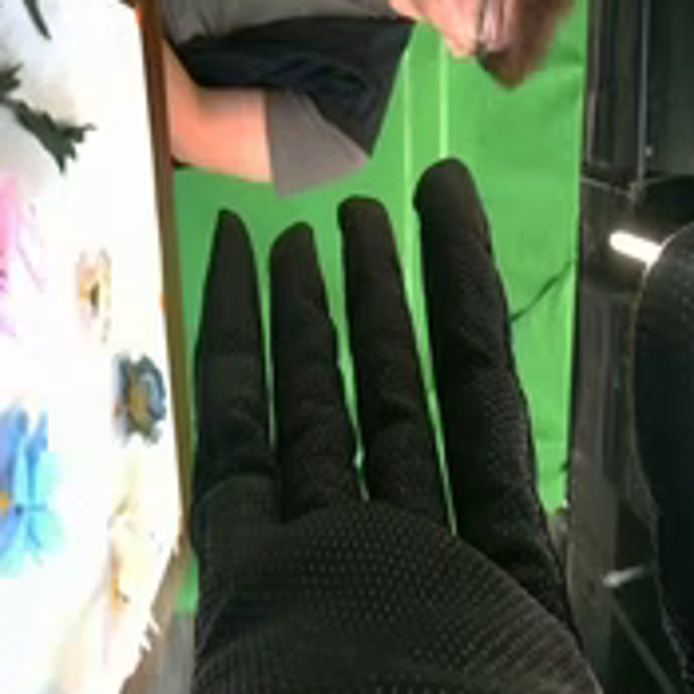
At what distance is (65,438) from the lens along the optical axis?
290 millimetres

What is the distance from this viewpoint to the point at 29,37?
0.878 ft

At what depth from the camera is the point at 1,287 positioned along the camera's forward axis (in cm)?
22.0

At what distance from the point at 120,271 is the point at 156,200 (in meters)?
0.095

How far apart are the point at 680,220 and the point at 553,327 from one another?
4.439ft

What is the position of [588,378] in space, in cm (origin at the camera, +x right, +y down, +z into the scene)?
(148.1, 10.9, 266.7)

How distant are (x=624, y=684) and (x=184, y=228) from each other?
291.3 centimetres

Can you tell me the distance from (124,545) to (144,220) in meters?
0.171

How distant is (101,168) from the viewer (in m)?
0.344

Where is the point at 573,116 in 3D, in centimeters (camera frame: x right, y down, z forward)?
(75.4, -43.2, 144.1)

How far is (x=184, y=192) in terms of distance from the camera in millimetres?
1431

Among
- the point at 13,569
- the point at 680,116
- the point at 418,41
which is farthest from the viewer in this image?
the point at 680,116

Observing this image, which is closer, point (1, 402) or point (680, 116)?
point (1, 402)

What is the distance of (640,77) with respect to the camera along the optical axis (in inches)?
92.03

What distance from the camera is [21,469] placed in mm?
231

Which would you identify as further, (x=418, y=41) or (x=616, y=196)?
(x=616, y=196)

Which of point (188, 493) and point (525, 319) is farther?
point (525, 319)

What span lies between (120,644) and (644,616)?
2944 millimetres

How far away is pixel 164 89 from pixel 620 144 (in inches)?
109.38

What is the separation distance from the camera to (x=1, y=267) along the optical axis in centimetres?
21.9

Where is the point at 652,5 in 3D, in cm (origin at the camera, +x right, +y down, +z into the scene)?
(161.9, -101.8, 224.8)

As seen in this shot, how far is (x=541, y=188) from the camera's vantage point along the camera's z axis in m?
1.488

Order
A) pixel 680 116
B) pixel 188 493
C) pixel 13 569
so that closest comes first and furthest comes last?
1. pixel 13 569
2. pixel 188 493
3. pixel 680 116
